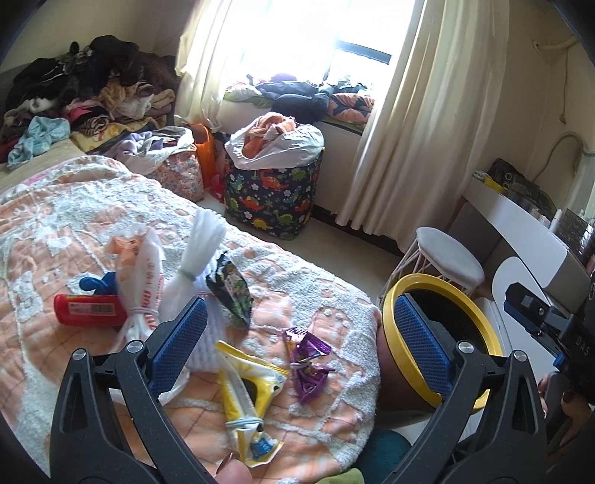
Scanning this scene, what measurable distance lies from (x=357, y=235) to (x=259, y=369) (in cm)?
138.9

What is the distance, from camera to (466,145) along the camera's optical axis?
92.5 cm

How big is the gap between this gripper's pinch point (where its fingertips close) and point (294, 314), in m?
0.15

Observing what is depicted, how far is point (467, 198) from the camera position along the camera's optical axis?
103.9 centimetres

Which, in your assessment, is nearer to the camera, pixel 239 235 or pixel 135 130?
pixel 239 235

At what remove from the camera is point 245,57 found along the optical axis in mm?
1708

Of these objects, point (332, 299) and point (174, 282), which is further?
point (332, 299)

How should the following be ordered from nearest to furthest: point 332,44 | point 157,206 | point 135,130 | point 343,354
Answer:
point 343,354 → point 157,206 → point 135,130 → point 332,44

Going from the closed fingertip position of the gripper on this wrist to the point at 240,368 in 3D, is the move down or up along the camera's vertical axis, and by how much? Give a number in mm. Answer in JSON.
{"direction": "down", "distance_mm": 78}

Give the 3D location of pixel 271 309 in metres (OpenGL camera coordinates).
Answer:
(-0.031, -0.087, -0.264)

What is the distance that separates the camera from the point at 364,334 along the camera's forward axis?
282 mm

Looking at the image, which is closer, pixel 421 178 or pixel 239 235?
pixel 239 235

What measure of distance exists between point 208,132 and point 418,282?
1.52 meters

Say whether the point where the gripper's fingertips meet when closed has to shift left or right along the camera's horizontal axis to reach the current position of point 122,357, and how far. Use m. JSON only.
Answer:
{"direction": "left", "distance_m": 0.060}

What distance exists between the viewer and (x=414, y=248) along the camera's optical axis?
0.86m

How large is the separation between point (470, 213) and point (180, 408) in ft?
5.06

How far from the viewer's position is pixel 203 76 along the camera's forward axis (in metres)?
1.19

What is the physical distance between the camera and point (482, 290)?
670mm

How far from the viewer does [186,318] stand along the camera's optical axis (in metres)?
0.09

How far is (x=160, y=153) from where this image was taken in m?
0.99

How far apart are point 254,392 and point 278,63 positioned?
7.909 ft

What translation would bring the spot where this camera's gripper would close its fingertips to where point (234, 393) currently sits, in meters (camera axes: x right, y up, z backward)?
(-0.052, -0.095, -0.022)

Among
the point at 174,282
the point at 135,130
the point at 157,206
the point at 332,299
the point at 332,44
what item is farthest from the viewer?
the point at 332,44

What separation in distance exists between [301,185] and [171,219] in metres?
0.85

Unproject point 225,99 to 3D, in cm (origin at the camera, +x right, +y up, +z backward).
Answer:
(-51.9, 100.5, -139.6)

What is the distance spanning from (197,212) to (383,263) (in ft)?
4.35

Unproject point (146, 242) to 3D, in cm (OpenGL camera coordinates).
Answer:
(-13.0, -0.5, -16.7)
